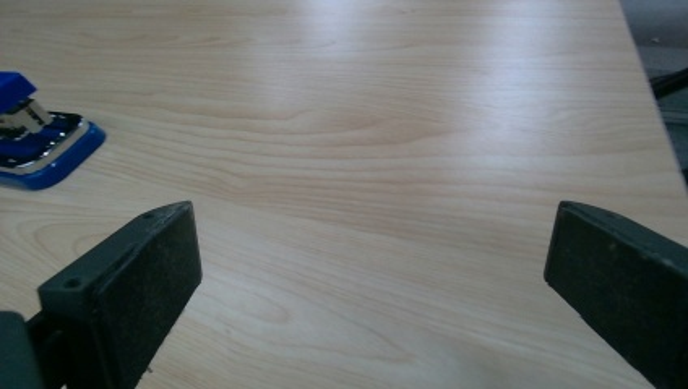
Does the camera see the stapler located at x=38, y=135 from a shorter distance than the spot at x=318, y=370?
Nope

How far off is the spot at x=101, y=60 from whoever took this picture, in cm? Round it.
33 centimetres

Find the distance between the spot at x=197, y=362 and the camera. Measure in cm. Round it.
13 centimetres

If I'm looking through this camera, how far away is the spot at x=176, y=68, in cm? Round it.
30 centimetres

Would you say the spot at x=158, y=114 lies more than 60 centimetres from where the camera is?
Nope

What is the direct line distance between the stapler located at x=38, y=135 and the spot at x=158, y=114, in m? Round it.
0.07 metres

